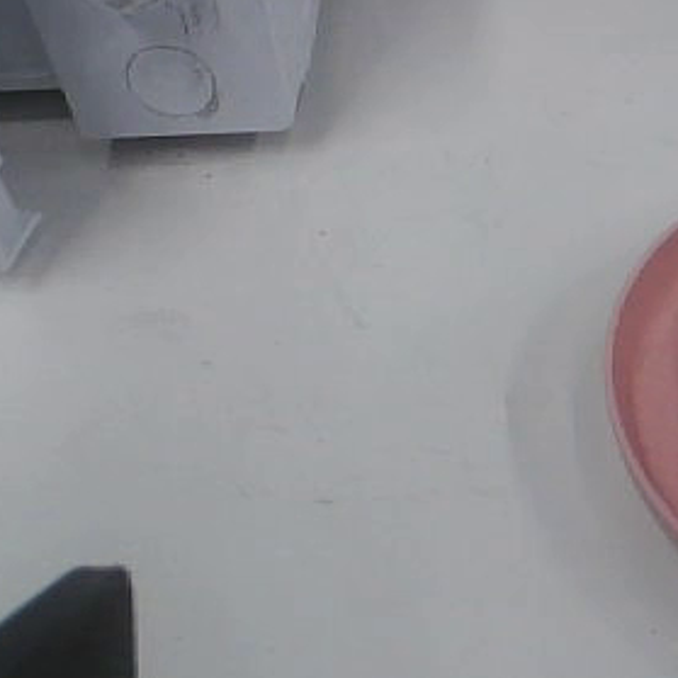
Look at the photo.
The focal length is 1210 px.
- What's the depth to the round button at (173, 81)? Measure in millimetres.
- Roughly 499 millimetres
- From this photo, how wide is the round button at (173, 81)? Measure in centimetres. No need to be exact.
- Roughly 4 centimetres
